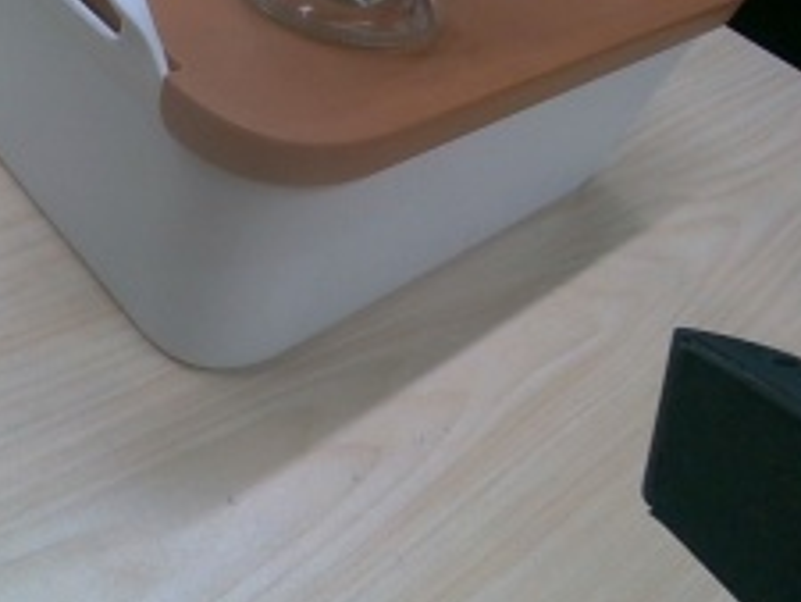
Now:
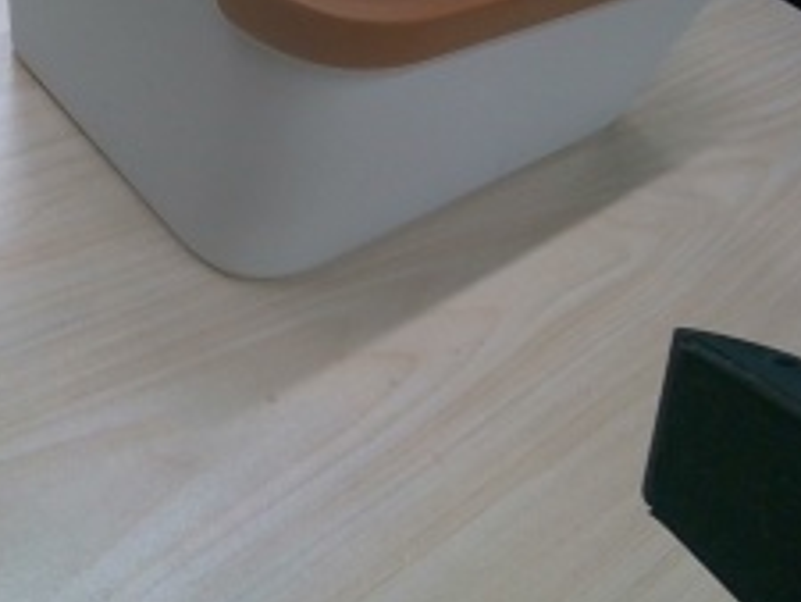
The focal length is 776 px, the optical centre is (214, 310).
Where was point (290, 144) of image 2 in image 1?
[244, 250]
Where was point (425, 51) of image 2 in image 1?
[376, 165]
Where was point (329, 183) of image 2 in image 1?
[287, 281]
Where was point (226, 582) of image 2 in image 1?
out of view
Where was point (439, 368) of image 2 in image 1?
[404, 460]
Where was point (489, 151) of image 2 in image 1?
[455, 228]
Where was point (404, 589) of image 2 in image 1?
out of view
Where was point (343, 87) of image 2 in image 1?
[295, 198]
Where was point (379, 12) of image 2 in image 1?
[326, 133]
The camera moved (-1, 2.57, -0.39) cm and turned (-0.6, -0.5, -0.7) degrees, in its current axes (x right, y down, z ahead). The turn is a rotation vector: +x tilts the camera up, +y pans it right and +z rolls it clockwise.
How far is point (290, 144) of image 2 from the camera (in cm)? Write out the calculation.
Same point in image 1: (244, 250)
Lens distortion: small
Without the rotation = (244, 250) rotated by (0.6, 0.5, 0.7) degrees = (252, 242)
Disparity in y = 242 − 144 = 98 px
Pixels from centre = 242 − 310 = -68 px
Depth = (focal length × move down − pixels from centre × move ahead) / disparity = (776 × 2.57 − (-68) × (-0.39)) / 98 = (1994.32 − 26.52) / 98 = 1967.8 / 98 = 20.1 cm
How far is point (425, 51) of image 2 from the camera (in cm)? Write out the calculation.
Same point in image 1: (376, 165)
Lens distortion: small
Without the rotation = (376, 165) rotated by (0.6, 0.5, 0.7) degrees = (385, 158)
Disparity in y = 158 − 51 = 107 px
Pixels from centre = 158 − 310 = -152 px
Depth = (focal length × move down − pixels from centre × move ahead) / disparity = (776 × 2.57 − (-152) × (-0.39)) / 107 = (1994.32 − 59.28) / 107 = 1935.04 / 107 = 18.1 cm
